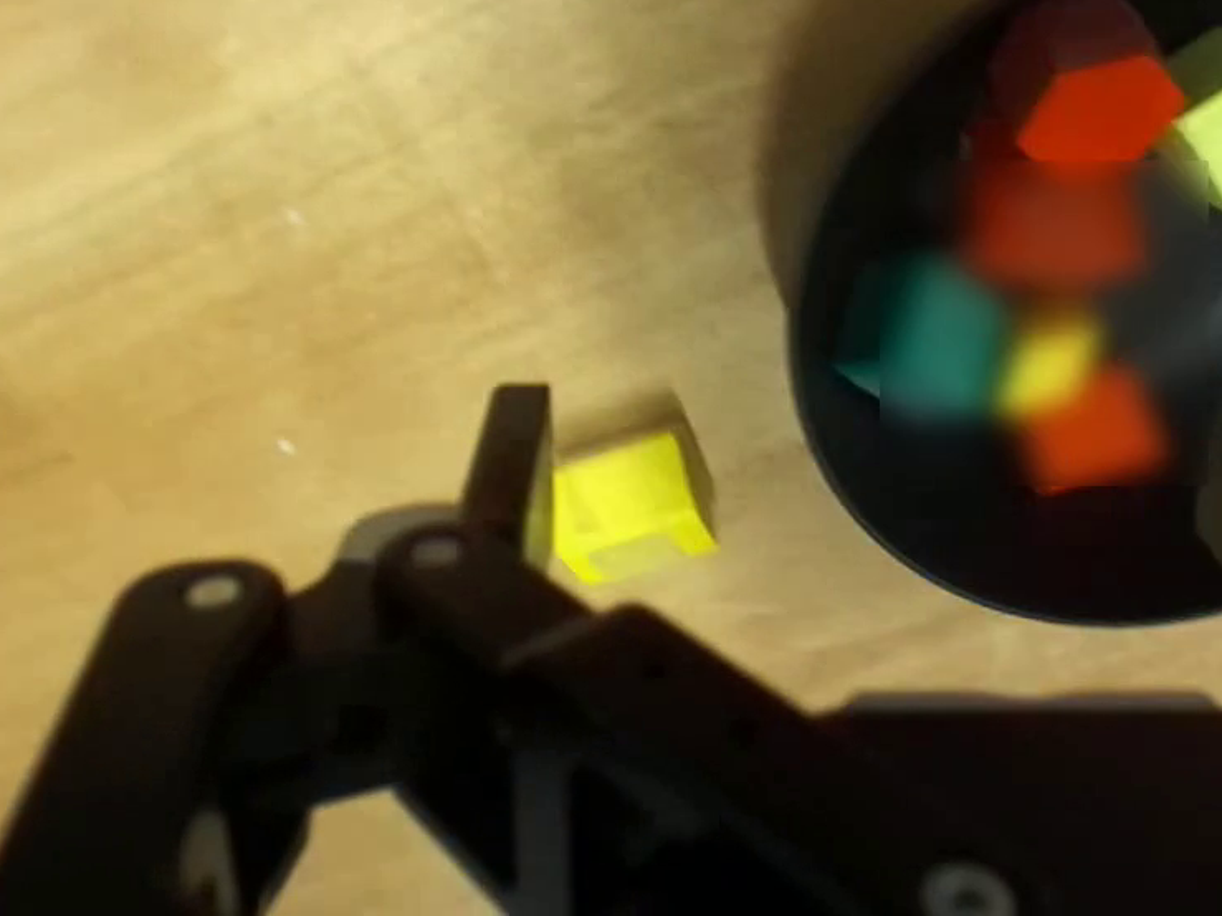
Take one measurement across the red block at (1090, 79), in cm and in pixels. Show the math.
Actual size ≈ 4.0 cm
Edges: (996, 128), (1156, 45)
Size in the image = √((1156 − 996)² + (128 − 45)²) = 180 px
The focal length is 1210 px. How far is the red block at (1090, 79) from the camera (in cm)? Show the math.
Distance = focal length × actual size ÷ size in the image = 1210 × 4.0 ÷ 180 = 26.9 cm
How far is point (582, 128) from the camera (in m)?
0.32
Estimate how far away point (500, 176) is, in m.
0.33
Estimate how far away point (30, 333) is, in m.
0.35
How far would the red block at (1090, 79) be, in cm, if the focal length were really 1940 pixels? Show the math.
Distance = focal length × actual size ÷ size in the image = 1940 × 4.0 ÷ 180 = 43.1 cm
